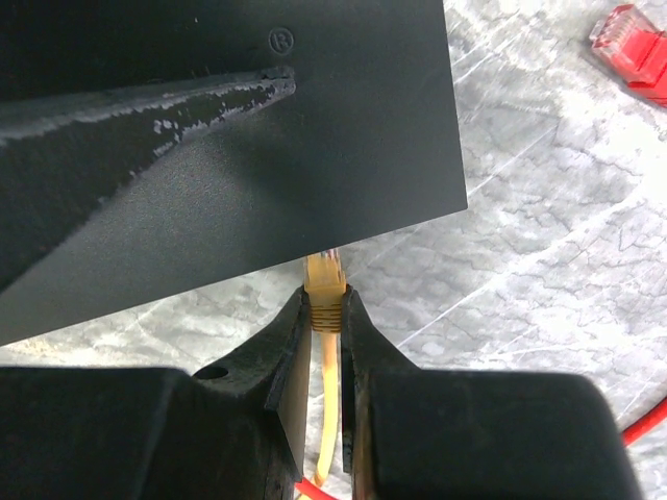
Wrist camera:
- What's nearer the camera in this picture, the translucent yellow plastic plug at 325,286 or the point at 301,145?
- The point at 301,145.
- From the camera's viewpoint, is the point at 508,139 closer in than the point at 48,84?
- no
- How far does the matt black plastic switch at 313,125 lie from the point of view of this shot? Report lengths in millimetres.
- The matt black plastic switch at 313,125 sits about 96 mm away.
- Say which is more distant from the camera: the point at 594,217 or the point at 551,44.
- That would be the point at 594,217.
- Is the point at 165,45 nearer to the camera than the point at 616,71, or the other way round?
- Going with the point at 165,45.
- Say how far the translucent yellow plastic plug at 325,286 is from the matt black plastic switch at 313,125. Report lengths in millimetres.
- Somewhere around 57 mm.
- Distance, the point at 616,71 to the point at 594,217? Report lengths in millimetres.
- Roughly 51 mm.
